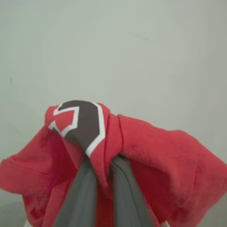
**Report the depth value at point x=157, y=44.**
21.6 in.

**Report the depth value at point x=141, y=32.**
20.6 in.

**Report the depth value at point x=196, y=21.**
22.4 in.

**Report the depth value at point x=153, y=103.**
24.0 in.

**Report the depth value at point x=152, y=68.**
22.4 in.

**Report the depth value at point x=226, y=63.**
26.1 in.

